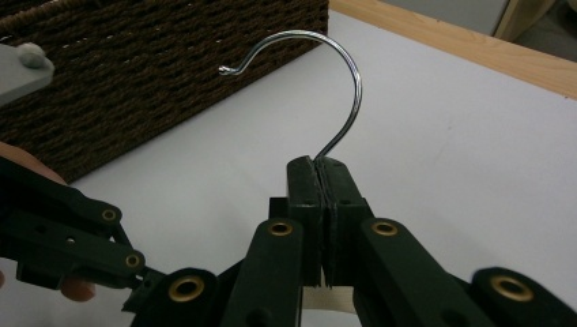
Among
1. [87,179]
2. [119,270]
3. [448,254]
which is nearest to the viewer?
[119,270]

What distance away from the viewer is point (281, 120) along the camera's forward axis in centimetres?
27.3

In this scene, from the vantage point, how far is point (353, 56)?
32.7cm

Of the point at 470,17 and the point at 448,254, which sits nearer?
the point at 448,254

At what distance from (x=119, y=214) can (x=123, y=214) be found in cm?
12.8

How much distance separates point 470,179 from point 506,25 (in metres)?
1.275

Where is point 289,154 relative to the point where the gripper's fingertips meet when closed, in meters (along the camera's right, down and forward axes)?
(-0.008, -0.014, 0.134)

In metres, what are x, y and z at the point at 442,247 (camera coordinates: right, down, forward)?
(0.096, 0.052, 0.183)

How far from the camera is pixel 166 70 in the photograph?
0.243m

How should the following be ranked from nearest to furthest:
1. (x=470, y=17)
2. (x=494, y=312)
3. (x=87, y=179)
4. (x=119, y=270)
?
(x=494, y=312)
(x=119, y=270)
(x=87, y=179)
(x=470, y=17)

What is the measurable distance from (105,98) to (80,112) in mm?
20

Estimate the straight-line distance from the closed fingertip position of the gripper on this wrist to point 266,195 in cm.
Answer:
11.4

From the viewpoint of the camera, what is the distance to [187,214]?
0.719 ft

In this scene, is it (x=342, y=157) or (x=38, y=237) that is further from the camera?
(x=342, y=157)

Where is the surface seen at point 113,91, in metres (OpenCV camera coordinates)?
(-0.135, -0.055, 0.227)

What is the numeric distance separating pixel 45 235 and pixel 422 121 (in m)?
0.257

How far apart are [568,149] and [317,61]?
22.9 cm

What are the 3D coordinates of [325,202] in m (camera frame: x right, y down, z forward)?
(0.011, 0.011, 0.085)

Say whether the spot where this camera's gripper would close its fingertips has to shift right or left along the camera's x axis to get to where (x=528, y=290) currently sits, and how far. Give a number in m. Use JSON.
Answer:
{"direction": "right", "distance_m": 0.036}

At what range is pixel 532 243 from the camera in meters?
0.179

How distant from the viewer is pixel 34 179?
3.61 inches

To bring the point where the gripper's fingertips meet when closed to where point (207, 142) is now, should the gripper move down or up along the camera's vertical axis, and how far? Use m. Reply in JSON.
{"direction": "up", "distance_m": 0.025}

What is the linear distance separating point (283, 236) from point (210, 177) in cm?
18.0

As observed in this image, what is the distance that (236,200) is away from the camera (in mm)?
222

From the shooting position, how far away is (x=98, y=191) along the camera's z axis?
0.242m

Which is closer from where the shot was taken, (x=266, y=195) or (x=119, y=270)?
(x=119, y=270)

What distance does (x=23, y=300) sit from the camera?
19.0cm
